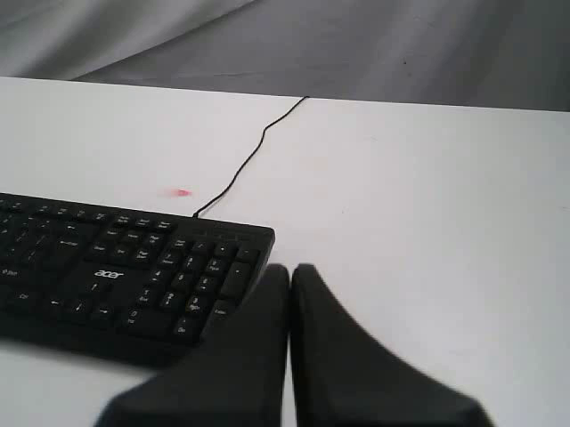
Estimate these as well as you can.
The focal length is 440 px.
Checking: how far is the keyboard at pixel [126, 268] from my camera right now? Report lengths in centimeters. Approximately 35.3 cm
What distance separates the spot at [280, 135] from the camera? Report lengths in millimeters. Approximately 598 mm
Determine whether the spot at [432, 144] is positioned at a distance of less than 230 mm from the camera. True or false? False
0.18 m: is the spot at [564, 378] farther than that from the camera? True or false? True
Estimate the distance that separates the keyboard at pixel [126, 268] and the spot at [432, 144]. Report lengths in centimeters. Approximately 40.8 cm
